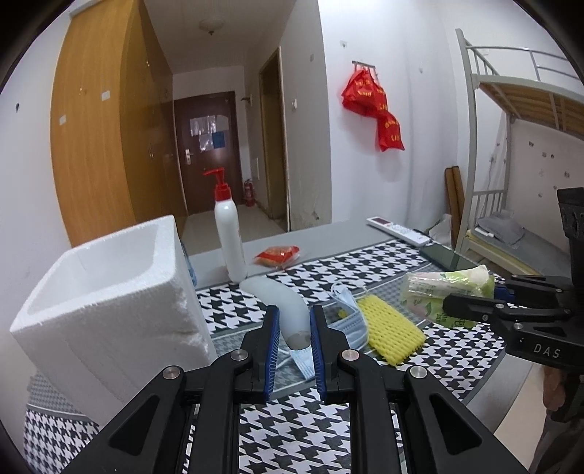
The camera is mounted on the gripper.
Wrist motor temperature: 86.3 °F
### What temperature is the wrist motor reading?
The wrist motor is reading 86.3 °F.

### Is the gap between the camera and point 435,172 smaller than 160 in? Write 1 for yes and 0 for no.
1

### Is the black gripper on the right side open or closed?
Closed on something

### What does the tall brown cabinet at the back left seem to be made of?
Wood

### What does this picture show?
A room with black robot grippers over a table that has a black and white patterned cover, a big white box, a pump bottle and a few soft items on it.

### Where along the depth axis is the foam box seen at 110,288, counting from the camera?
approximately 4.3 in

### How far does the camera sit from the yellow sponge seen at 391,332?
approximately 10.0 in

